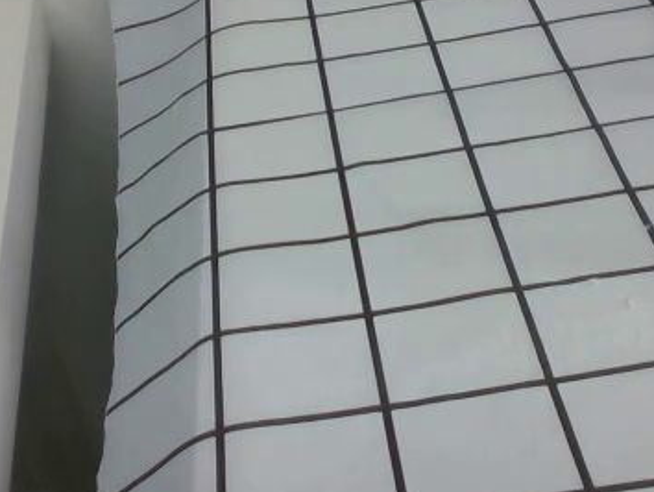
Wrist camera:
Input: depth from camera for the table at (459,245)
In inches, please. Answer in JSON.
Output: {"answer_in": 15.5}
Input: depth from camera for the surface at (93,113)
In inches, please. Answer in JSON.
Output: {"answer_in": 24.5}
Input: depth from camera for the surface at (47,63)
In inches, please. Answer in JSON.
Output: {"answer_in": 21.7}
